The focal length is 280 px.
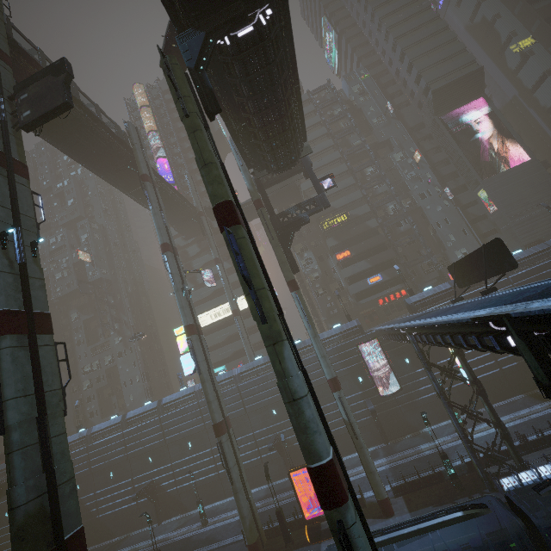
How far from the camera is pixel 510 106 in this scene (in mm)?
66375

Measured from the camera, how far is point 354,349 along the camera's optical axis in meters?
34.6

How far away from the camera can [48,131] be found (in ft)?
88.4

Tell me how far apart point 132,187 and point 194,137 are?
1244 inches

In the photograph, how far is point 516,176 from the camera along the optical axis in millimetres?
45406

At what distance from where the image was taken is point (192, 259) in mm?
56594

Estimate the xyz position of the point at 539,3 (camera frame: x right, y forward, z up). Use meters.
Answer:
(54.57, 56.97, 56.17)

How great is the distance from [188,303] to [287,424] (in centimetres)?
2007

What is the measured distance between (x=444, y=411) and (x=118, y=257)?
2673 inches

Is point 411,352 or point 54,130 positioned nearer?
point 54,130

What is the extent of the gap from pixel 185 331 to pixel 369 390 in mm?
22881

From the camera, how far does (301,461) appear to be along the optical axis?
110 feet

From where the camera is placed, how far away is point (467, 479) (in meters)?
20.6

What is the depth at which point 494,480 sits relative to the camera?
18328 mm

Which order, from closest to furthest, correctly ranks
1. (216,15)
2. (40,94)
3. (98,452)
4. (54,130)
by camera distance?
(216,15)
(40,94)
(54,130)
(98,452)

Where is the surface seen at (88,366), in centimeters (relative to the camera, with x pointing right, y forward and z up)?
(-3940, 5797, -1911)

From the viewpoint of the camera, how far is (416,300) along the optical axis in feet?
114

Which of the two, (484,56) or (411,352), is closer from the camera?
(411,352)

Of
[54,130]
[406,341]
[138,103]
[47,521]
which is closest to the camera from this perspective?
[47,521]

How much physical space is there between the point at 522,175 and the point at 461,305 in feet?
146

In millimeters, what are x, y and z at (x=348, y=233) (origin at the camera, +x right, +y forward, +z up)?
(12584, 47656, 7223)

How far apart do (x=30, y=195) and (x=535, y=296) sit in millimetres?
23018

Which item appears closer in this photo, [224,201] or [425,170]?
[224,201]
